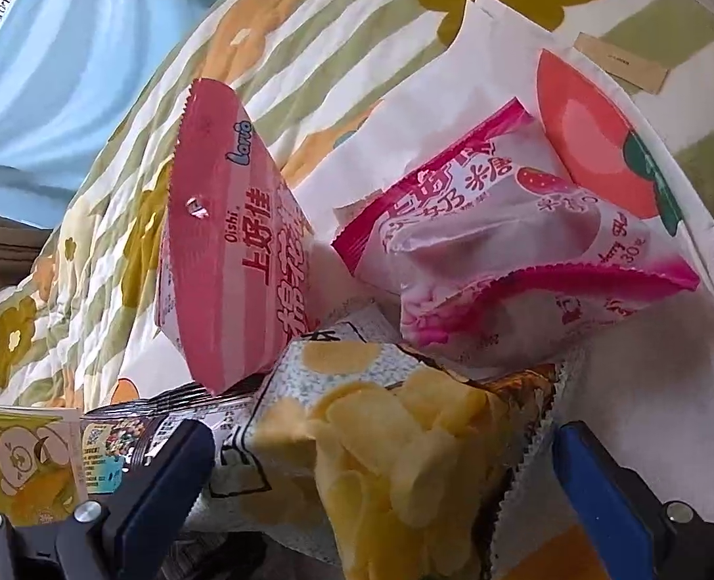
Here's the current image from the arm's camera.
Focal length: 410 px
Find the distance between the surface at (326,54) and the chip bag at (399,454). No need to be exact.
0.59 m

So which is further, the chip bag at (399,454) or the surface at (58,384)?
the surface at (58,384)

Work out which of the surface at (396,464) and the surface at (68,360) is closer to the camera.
the surface at (396,464)

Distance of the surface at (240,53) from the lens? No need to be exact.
0.65 m

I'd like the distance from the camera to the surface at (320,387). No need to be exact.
0.09 m

